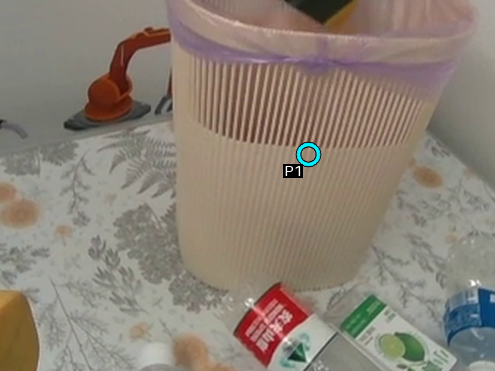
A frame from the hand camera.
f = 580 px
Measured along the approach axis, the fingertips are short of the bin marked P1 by thirty-two centimetres.
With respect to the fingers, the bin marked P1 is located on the right.
